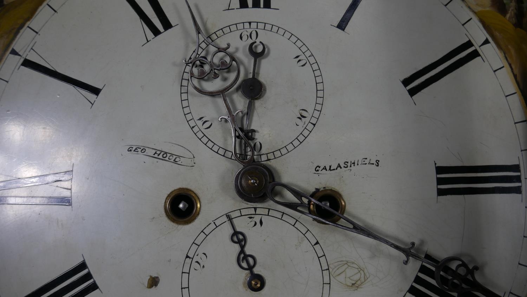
**i need the depth for the date hand at (247, 259)
I need it in centimeters.**
30.8 centimetres

**what depth is the subsidiary seconds dial at (275, 100) at
I need it in centimeters.**
31.6 centimetres

**Give me the range from the camera to point (409, 98). I need it in centimeters.**
31.3 centimetres

**Work out how far the seconds hand at (252, 88) is from the camera's viewpoint. I need it in centimeters.**
31.2 centimetres

**Camera distance of the roman numeral iii at (479, 178)? I need it in centimeters.**
30.7 centimetres

**How much distance separates the camera from point (375, 220)? I need it in centimeters.**
30.8 centimetres

**Can you tell how far point (433, 127) is from the camera? I need it in centimeters.**
31.0 centimetres

**Measure the roman numeral iii at (479, 178) to the subsidiary seconds dial at (275, 100), straight line. I need it in centimeters.**
10.9 centimetres

